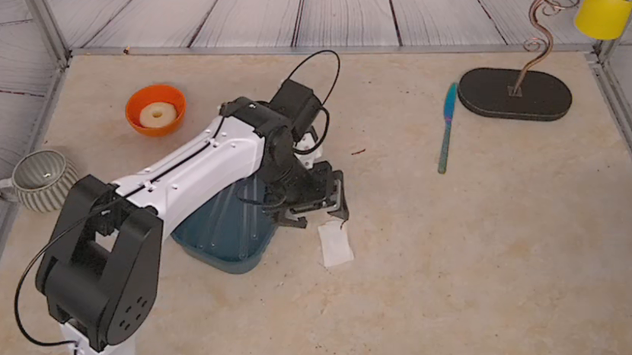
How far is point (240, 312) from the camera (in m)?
0.882
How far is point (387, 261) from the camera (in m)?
0.927
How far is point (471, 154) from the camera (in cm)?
106.6
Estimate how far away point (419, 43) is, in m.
1.265
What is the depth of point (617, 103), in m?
1.180
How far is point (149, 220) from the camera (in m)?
0.493
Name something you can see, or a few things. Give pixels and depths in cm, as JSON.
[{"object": "white wiping cloth", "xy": [334, 244], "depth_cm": 92.9}, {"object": "cream ring donut", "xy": [153, 114], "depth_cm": 107.7}, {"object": "yellow plastic goblet", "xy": [604, 13], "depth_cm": 99.0}, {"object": "grey striped ceramic mug", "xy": [31, 183], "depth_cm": 100.8}, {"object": "black metal scroll stand", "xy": [523, 93], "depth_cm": 113.3}]
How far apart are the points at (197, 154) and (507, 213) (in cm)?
62.5
